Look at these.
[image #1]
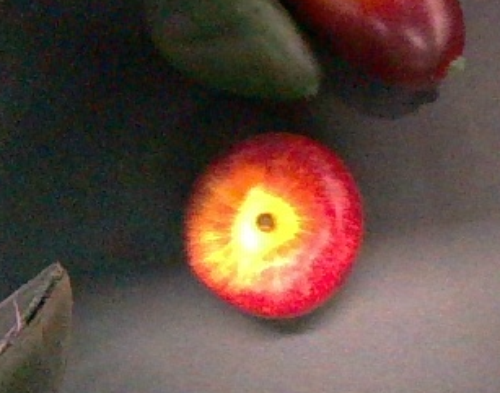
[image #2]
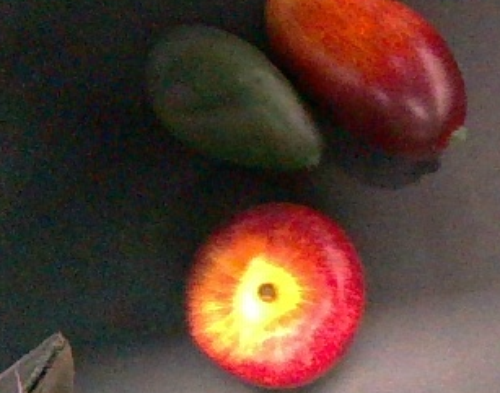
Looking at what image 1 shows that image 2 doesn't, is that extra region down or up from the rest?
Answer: down
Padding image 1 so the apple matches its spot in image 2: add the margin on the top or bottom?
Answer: top
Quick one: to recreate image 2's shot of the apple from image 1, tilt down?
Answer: no
